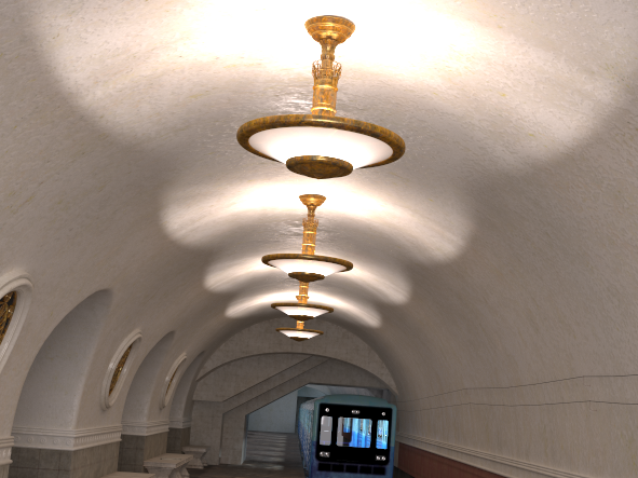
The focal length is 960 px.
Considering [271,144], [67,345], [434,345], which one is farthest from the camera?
[434,345]

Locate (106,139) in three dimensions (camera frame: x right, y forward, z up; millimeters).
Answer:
(-1525, 6959, 711)

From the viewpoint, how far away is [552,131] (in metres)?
6.28

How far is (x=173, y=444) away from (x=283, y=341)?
377 centimetres

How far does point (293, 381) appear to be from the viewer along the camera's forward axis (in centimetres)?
2693

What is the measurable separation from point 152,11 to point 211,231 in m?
6.34

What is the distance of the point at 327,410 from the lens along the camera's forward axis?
24.6m

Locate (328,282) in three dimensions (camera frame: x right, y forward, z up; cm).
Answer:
(18, 1742, -79)

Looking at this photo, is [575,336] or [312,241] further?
[312,241]

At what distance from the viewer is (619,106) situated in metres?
5.41

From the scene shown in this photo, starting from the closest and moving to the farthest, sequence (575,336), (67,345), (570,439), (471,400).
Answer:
1. (575,336)
2. (570,439)
3. (67,345)
4. (471,400)

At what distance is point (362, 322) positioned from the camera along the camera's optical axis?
70.2 feet

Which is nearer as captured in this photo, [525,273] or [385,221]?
[525,273]

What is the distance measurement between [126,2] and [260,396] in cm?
2242

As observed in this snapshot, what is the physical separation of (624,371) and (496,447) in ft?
18.7

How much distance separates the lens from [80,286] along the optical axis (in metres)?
9.69

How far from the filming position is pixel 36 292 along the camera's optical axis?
28.0ft

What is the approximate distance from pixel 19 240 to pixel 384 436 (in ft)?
60.3

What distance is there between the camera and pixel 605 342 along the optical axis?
812cm

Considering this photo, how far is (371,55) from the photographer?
629cm

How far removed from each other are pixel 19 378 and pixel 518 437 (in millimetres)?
6172

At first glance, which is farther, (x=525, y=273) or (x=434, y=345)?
(x=434, y=345)

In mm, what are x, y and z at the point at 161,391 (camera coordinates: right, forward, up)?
(-3123, 18993, -3023)
